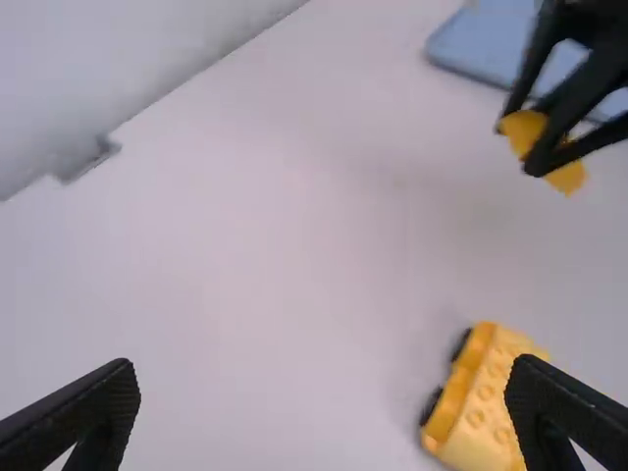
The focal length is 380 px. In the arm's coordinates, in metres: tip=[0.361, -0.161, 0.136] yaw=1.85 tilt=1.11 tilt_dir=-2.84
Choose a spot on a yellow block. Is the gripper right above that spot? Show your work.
Yellow block: pixel (521, 130)
Going straight down, the gripper lands at: (332, 468)
Offset right in the image ≈ 0.112 m
Offset up in the image ≈ 0.152 m
Image right, in the arm's axes = (cos(yaw), sin(yaw)) = (cos(1.85), sin(1.85)) = (-0.276, 0.961)
Image up, in the arm's axes = (-sin(yaw), cos(yaw)) = (-0.961, -0.276)
Move = offset right × image right + offset up × image up = 0.112 × (-0.276, 0.961) + 0.152 × (-0.961, -0.276) = (-0.177, 0.066) m
Goal = tip + move = (0.361, -0.161) + (-0.177, 0.066) = (0.184, -0.095) m
Length of the move = √((-0.177)² + 0.066²) = 0.189 m
Lined up (within 0.02 m)? 0.189 ≥ 0.02, so no
